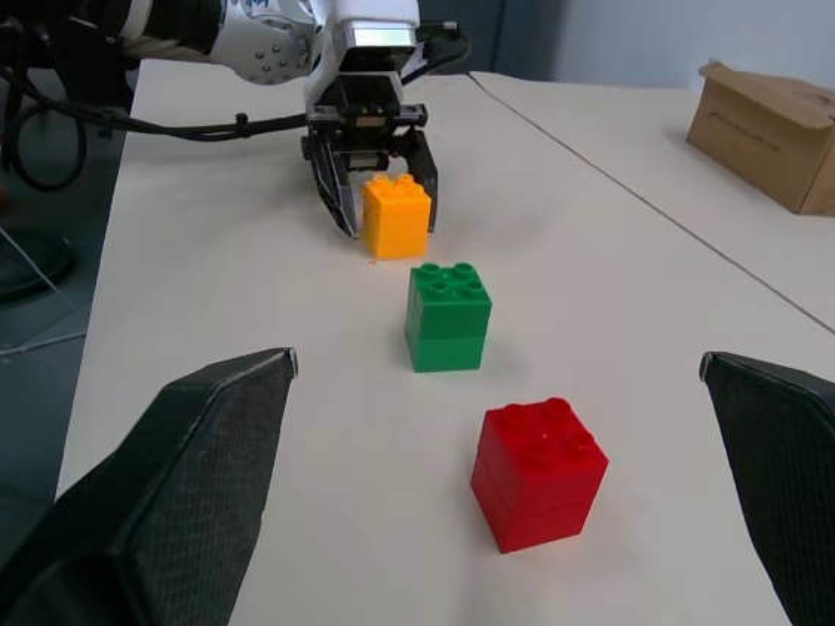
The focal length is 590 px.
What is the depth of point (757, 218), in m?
0.484
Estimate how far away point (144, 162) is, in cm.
39.8
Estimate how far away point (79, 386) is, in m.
0.222
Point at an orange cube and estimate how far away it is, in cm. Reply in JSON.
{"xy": [398, 205], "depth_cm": 32.1}
